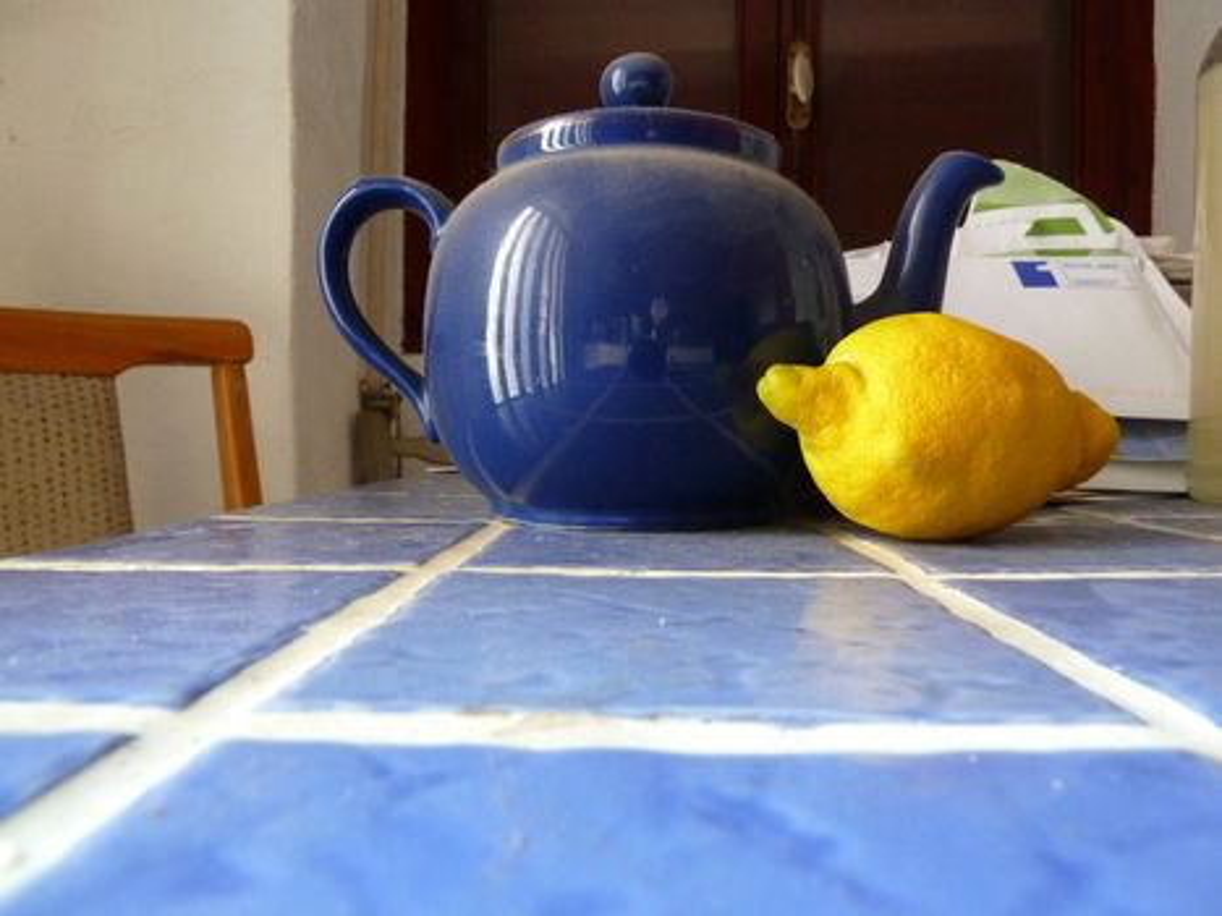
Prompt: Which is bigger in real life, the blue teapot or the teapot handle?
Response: blue teapot

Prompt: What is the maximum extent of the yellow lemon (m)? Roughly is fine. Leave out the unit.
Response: 0.10

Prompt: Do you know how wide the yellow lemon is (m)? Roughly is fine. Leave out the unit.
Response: 0.06

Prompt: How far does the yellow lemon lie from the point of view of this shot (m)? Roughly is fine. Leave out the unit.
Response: 0.45

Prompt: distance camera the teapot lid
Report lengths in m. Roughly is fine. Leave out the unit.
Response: 0.50

